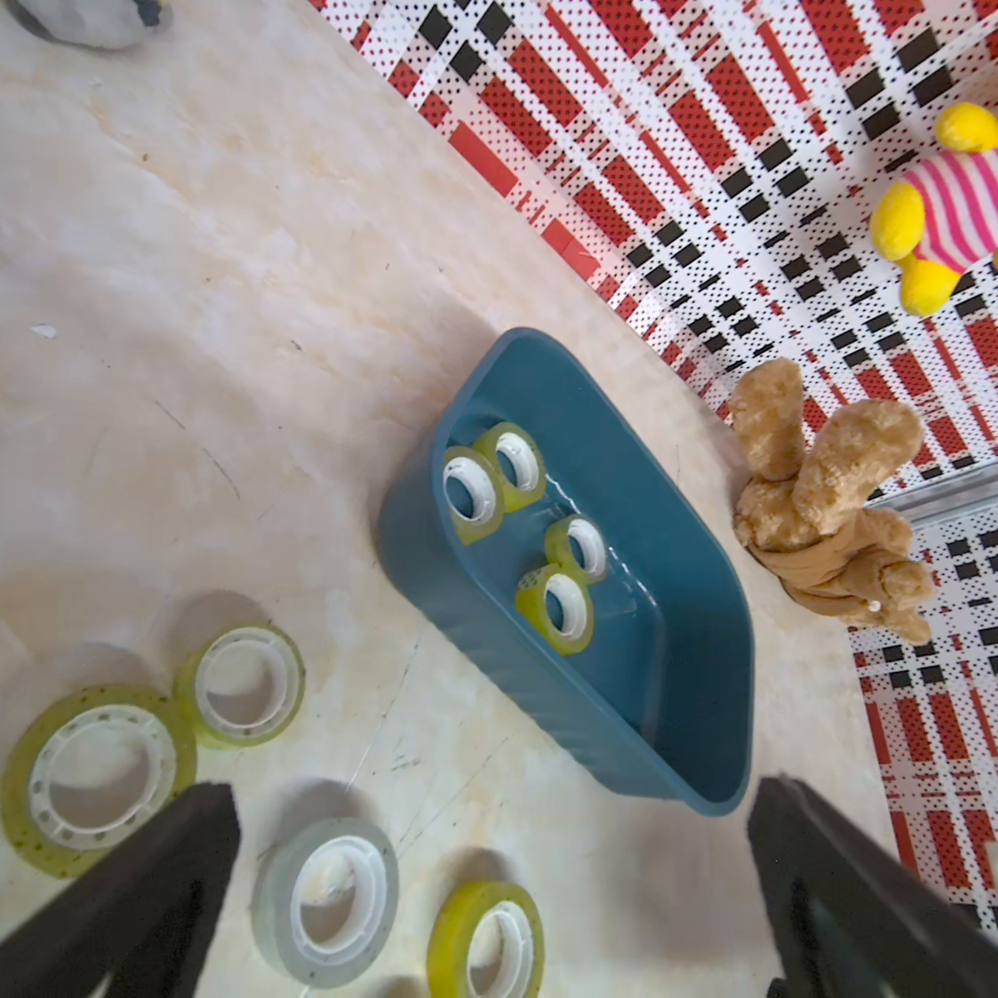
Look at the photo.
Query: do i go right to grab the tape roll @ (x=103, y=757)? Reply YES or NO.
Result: NO.
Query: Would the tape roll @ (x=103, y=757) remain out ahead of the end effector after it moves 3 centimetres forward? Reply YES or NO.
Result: YES.
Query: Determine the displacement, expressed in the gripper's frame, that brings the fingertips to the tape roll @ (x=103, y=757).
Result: Left: 12.1 centimetres, down: 6.0 centimetres, forward: 5.9 centimetres.
